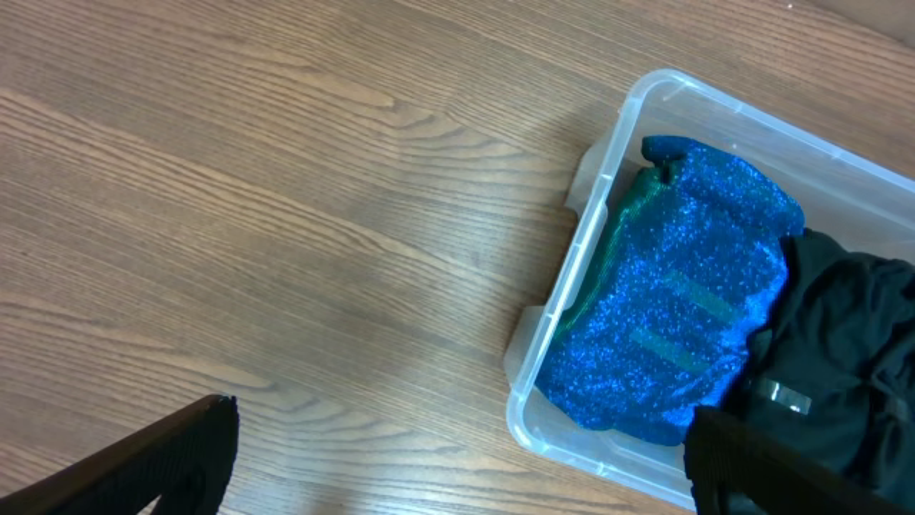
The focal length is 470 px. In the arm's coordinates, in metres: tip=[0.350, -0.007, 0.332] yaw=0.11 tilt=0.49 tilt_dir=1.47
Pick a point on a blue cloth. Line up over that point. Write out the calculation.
Blue cloth: at (686, 299)
Going straight down, the gripper lands at: (418, 303)
Gap right in the picture ≈ 0.186 m
Gap up in the picture ≈ 0.011 m
Picture right, in the arm's axes = (cos(yaw), sin(yaw)) = (cos(0.11), sin(0.11)) = (0.994, 0.110)
Picture up, in the arm's axes = (-sin(yaw), cos(yaw)) = (-0.110, 0.994)
Move = gap right × picture right + gap up × picture up = 0.186 × (0.994, 0.110) + 0.011 × (-0.110, 0.994) = (0.184, 0.031) m
New position = tip + move = (0.350, -0.007) + (0.184, 0.031) = (0.534, 0.024) m
Distance to move = √(0.184² + 0.031²) = 0.187 m
Lined up before moving (within 0.02 m)? 0.187 ≥ 0.02, so no
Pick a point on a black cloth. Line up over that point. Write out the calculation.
Black cloth: at (858, 344)
Going straight down, the gripper lands at: (418, 303)
Gap right in the picture ≈ 0.306 m
Gap up in the picture ≈ -0.020 m
Picture right, in the arm's axes = (cos(yaw), sin(yaw)) = (cos(0.11), sin(0.11)) = (0.994, 0.110)
Picture up, in the arm's axes = (-sin(yaw), cos(yaw)) = (-0.110, 0.994)
Move = gap right × picture right + gap up × picture up = 0.306 × (0.994, 0.110) + (-0.020) × (-0.110, 0.994) = (0.306, 0.014) m
New position = tip + move = (0.350, -0.007) + (0.306, 0.014) = (0.656, 0.007) m
Distance to move = √(0.306² + 0.014²) = 0.306 m
Lined up before moving (within 0.02 m)? 0.306 ≥ 0.02, so no
